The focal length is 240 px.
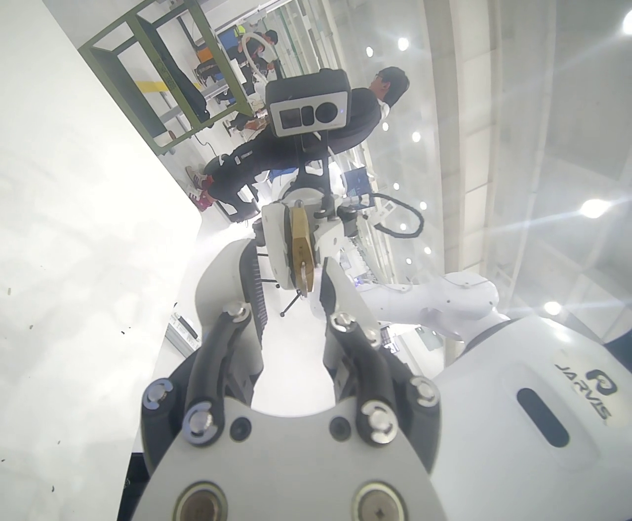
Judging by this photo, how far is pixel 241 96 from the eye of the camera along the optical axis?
1.395 m

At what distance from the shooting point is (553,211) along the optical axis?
8.613 ft

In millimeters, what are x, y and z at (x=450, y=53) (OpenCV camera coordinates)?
(1913, -2659, 2758)

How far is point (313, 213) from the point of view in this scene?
18.0 centimetres

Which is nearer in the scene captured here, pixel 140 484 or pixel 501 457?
pixel 501 457

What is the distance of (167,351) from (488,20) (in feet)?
14.962

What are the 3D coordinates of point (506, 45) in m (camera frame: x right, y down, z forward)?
(2.429, -2.542, 2.426)

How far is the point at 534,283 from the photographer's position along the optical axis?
10.848 ft

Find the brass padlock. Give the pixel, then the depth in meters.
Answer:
(300,242), 0.138 meters

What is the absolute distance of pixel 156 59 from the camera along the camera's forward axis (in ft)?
3.935

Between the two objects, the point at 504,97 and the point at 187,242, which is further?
the point at 504,97

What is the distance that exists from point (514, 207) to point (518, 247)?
2.058ft

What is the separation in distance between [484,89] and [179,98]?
387.6 centimetres

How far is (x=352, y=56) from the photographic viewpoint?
4.092 metres

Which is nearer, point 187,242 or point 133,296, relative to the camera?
point 133,296

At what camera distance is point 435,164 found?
3.947 metres

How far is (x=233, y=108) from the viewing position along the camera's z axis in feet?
4.656

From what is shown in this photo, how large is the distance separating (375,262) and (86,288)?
5542mm
